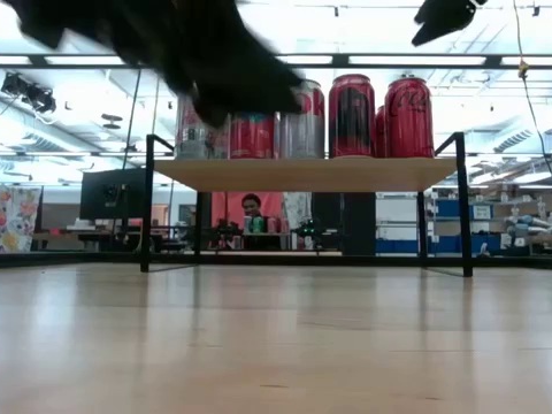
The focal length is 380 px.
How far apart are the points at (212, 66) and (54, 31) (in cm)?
15.3
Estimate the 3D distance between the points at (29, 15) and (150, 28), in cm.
15.3
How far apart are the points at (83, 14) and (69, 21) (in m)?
0.017
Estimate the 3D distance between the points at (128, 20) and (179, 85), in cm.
9.6
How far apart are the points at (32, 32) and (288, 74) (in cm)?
19.3
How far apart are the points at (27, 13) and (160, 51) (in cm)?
14.2
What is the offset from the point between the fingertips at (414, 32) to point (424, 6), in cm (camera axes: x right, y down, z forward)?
-0.3, -0.8, -5.0
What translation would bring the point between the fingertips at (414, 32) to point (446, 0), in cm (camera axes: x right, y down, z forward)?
1.8, -0.9, -6.2
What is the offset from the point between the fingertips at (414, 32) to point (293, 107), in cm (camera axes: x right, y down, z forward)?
-15.9, 15.2, -19.9
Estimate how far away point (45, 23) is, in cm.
28.0
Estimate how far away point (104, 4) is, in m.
0.257
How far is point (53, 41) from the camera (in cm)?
29.4
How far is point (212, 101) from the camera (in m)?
0.311
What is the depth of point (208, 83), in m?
0.245
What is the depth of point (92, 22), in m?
0.263
